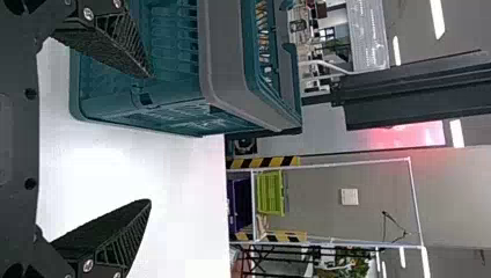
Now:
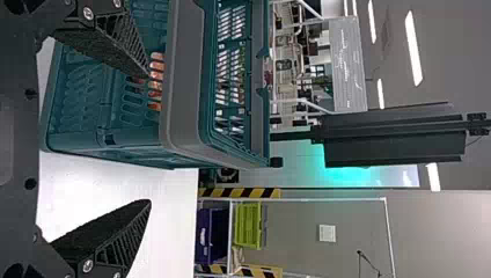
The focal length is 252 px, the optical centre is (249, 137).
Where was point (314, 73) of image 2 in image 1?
[323, 37]
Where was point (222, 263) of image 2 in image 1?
[248, 231]
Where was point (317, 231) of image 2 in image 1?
[339, 195]
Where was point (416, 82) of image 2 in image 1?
[437, 35]
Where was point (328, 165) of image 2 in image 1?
[349, 127]
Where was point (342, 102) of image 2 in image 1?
[361, 61]
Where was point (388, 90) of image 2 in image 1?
[405, 48]
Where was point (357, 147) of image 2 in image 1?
[380, 107]
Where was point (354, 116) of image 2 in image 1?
[378, 73]
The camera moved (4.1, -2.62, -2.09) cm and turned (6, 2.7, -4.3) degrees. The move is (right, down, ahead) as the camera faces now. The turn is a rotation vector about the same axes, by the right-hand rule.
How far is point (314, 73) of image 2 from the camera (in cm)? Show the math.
In image 1: (323, 37)
Lens distortion: small
Corrected for the turn = (323, 37) rotated by (-6, -2.7, 4.3) degrees = (314, 73)
Parallax in x = 314 - 314 = 0 px, too small to triangulate
Depth ≈ 730.1 cm
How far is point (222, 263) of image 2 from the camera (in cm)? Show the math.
In image 1: (248, 231)
Lens distortion: small
Corrected for the turn = (248, 231) rotated by (-6, -2.7, 4.3) degrees = (227, 262)
Parallax in x = 227 - 222 = 5 px, too small to triangulate
Depth ≈ 195.7 cm
